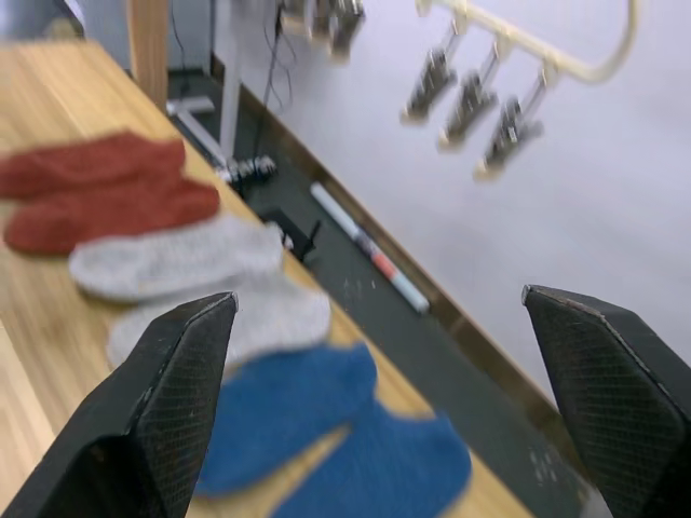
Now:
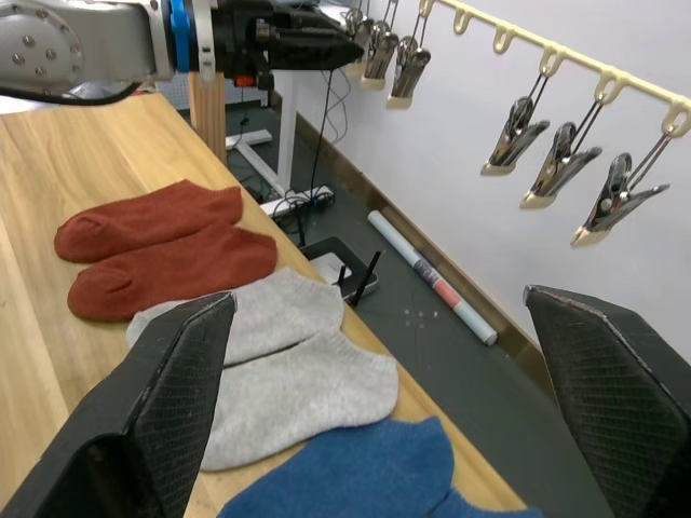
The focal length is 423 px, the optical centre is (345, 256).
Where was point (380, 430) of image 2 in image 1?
[314, 355]
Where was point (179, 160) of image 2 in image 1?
[119, 110]
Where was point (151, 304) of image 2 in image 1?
[92, 240]
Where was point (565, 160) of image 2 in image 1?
[472, 108]
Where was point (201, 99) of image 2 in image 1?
[142, 46]
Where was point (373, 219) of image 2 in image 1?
[315, 193]
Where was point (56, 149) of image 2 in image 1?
out of view
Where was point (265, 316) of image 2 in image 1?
[207, 256]
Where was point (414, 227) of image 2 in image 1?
[354, 201]
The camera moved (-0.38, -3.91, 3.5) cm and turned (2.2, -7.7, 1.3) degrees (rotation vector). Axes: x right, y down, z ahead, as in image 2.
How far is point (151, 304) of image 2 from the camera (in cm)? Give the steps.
Same point in image 1: (92, 240)
Lens distortion: small
With the camera's turn undone = (92, 240) rotated by (-2.2, 7.7, -1.3) degrees = (164, 262)
Shift in y = 262 - 304 = -42 px
Pixels from centre = 262 - 256 = 6 px
Depth = (focal length * move down - pixels from centre * move ahead) / shift = (423 * (-3.91) - 6 * 3.5) / (-42) = (-1653.93 - 21) / (-42) = -1674.93 / (-42) = 39.9 cm
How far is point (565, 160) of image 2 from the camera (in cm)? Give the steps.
Same point in image 1: (472, 108)
Lens distortion: small
With the camera's turn undone = (472, 108) rotated by (-2.2, 7.7, -1.3) degrees = (531, 115)
Shift in y = 115 - 160 = -45 px
Pixels from centre = 115 - 256 = -141 px
Depth = (focal length * move down - pixels from centre * move ahead) / shift = (423 * (-3.91) - (-141) * 3.5) / (-45) = (-1653.93 - (-493.5)) / (-45) = -1160.43 / (-45) = 25.8 cm
